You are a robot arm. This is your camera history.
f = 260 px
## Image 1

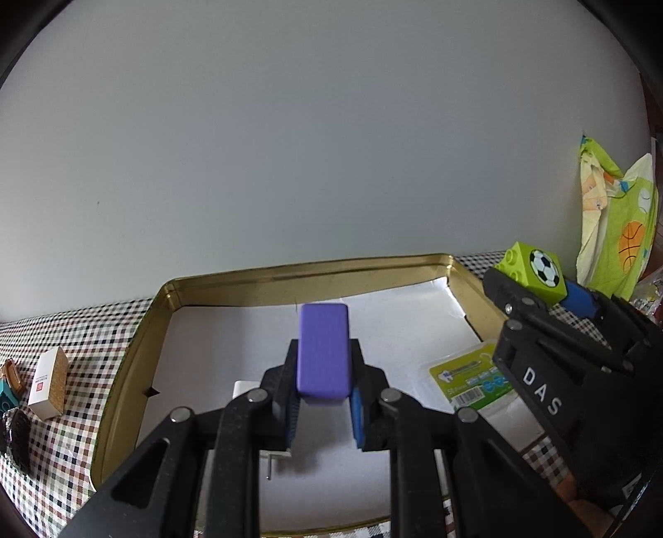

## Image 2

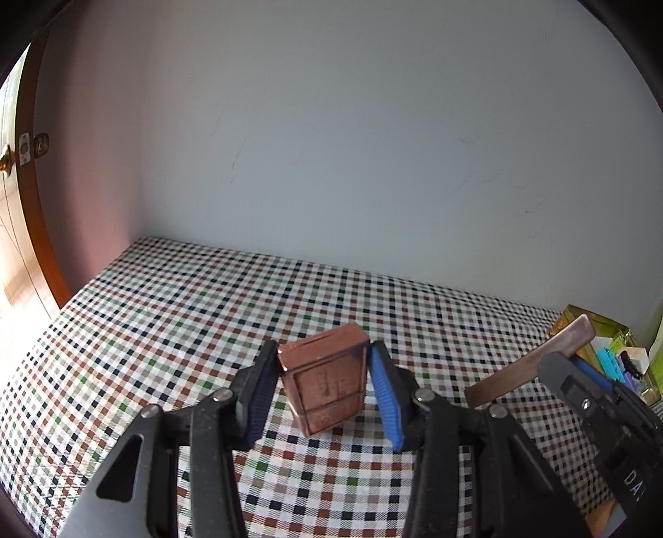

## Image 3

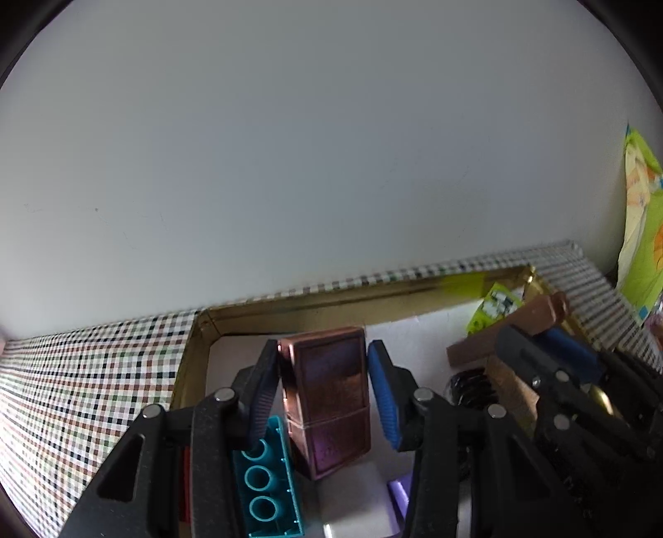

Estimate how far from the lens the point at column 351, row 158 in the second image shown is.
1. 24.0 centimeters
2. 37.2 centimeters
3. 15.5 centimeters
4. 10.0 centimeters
1. 24.0 centimeters
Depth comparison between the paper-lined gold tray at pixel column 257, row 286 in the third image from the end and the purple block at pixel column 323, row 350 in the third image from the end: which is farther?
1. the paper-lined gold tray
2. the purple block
1. the paper-lined gold tray
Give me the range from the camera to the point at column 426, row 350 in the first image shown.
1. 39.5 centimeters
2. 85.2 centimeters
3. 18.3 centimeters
3. 18.3 centimeters
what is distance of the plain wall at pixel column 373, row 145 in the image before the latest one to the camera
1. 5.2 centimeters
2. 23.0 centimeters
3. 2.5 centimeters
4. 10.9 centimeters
2. 23.0 centimeters
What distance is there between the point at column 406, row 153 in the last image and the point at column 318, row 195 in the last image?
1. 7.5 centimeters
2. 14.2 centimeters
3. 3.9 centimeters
1. 7.5 centimeters
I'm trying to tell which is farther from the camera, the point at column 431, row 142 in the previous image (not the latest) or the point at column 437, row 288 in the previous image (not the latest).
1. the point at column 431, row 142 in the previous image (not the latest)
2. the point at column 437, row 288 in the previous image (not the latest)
2. the point at column 437, row 288 in the previous image (not the latest)
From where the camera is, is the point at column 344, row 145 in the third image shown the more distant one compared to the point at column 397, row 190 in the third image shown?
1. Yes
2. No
2. No
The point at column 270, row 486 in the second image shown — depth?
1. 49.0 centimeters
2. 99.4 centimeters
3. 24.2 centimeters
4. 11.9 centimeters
4. 11.9 centimeters
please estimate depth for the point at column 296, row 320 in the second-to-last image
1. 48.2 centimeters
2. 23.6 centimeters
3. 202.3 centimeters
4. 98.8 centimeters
2. 23.6 centimeters
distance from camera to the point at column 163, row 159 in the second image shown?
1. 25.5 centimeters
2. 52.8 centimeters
1. 25.5 centimeters
